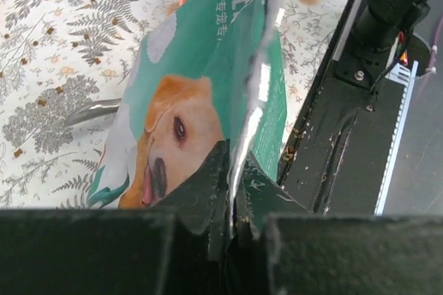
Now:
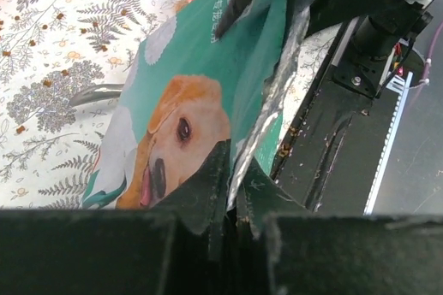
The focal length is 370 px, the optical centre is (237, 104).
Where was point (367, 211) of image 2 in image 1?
[377, 211]
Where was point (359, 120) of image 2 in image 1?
[364, 116]
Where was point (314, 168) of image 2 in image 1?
[320, 171]
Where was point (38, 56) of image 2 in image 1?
[31, 74]
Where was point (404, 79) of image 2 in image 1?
[409, 70]
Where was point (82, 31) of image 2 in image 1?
[74, 44]
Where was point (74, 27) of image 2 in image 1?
[66, 41]
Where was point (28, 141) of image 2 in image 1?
[27, 164]
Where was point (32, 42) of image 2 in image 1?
[24, 60]
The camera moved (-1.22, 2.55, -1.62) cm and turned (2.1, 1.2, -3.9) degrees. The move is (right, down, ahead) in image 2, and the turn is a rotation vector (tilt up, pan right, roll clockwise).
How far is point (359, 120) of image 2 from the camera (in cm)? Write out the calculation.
Match in image 1: (364, 116)
Lens distortion: small
Without the rotation = (364, 116) rotated by (-2.1, -1.2, 3.9) degrees = (354, 138)
Parallax in y = 138 − 120 = 18 px
Pixels from centre = 138 − 104 = 34 px
Depth = (focal length × move down − pixels from centre × move ahead) / parallax = (370 × 2.55 − 34 × (-1.62)) / 18 = (943.5 − (-55.08)) / 18 = 998.58 / 18 = 55.5 cm
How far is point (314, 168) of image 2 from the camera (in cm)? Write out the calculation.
Match in image 1: (320, 171)
Lens distortion: small
Without the rotation = (320, 171) rotated by (-2.1, -1.2, 3.9) degrees = (307, 190)
Parallax in y = 190 − 168 = 22 px
Pixels from centre = 190 − 104 = 86 px
Depth = (focal length × move down − pixels from centre × move ahead) / parallax = (370 × 2.55 − 86 × (-1.62)) / 22 = (943.5 − (-139.32)) / 22 = 1082.82 / 22 = 49.2 cm
